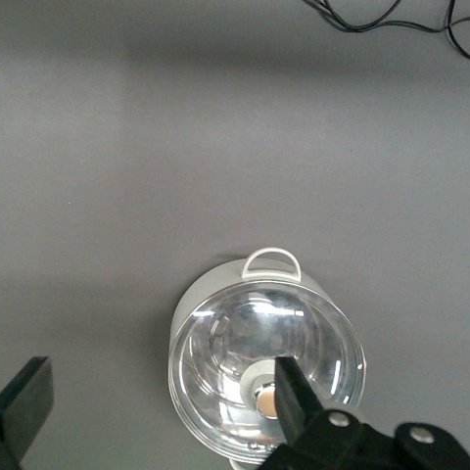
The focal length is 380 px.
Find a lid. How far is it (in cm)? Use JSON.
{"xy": [224, 348], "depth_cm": 57.5}
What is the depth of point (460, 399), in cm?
59.9
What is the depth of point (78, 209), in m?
0.57
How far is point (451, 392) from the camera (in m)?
0.60
